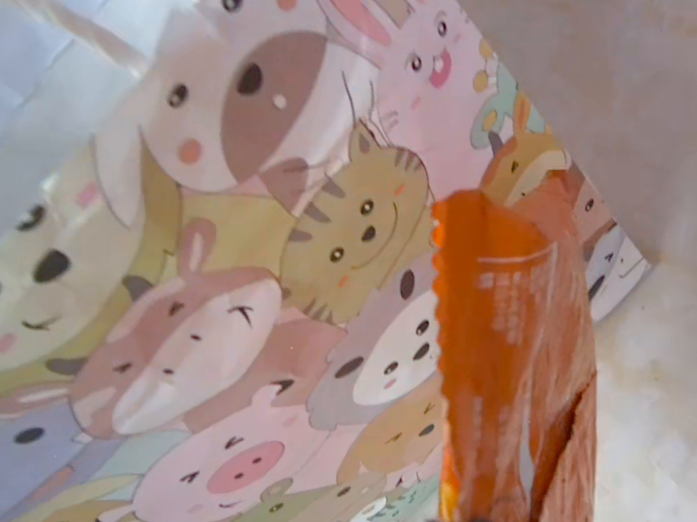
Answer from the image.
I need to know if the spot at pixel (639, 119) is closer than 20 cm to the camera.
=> No.
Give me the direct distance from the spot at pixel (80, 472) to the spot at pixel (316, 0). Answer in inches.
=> The straight-line distance between the spot at pixel (80, 472) and the spot at pixel (316, 0) is 5.0 in.
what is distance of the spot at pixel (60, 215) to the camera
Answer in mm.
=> The spot at pixel (60, 215) is at a depth of 133 mm.
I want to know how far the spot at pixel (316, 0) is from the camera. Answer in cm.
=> The estimated depth of the spot at pixel (316, 0) from the camera is 14.4 cm.
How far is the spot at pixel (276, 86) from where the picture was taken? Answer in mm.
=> In camera coordinates, the spot at pixel (276, 86) has a depth of 147 mm.
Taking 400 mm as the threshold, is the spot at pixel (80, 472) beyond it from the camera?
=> No.
